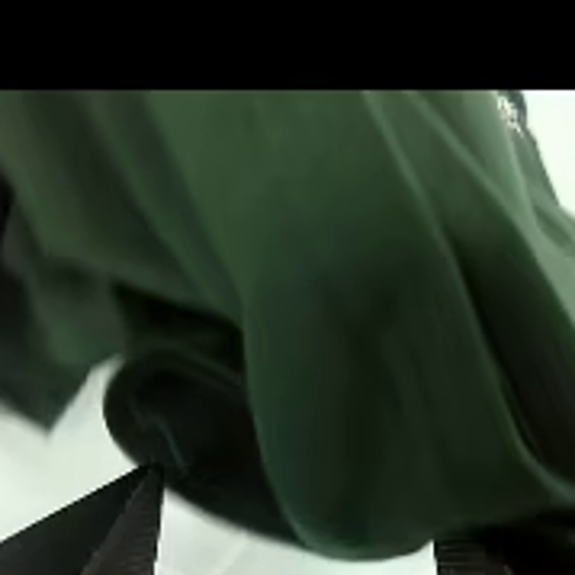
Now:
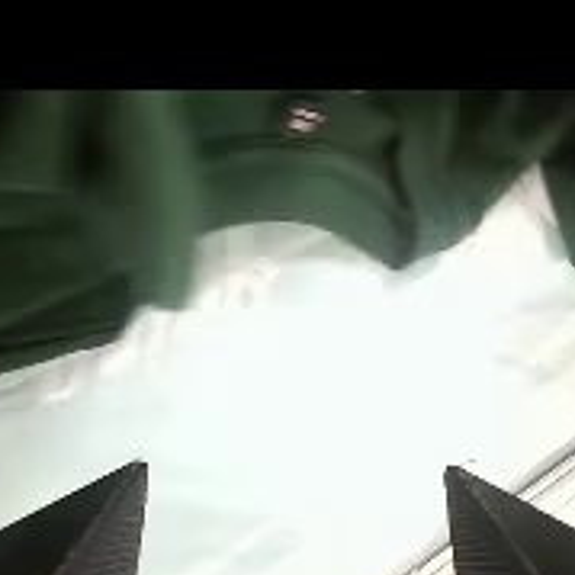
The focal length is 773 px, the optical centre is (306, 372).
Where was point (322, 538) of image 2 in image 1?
out of view
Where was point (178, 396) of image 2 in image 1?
out of view
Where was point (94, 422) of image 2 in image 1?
out of view
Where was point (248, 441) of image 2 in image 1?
out of view
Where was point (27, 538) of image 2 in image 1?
on the gripper
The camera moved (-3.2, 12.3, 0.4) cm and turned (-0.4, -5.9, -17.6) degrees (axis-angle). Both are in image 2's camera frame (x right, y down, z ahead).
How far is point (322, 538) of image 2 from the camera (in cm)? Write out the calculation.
Same point in image 1: out of view, so can't triangulate
Depth by eye ≈ 33.8 cm
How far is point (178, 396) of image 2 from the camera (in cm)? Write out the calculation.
Same point in image 1: out of view, so can't triangulate
Depth by eye ≈ 28.0 cm
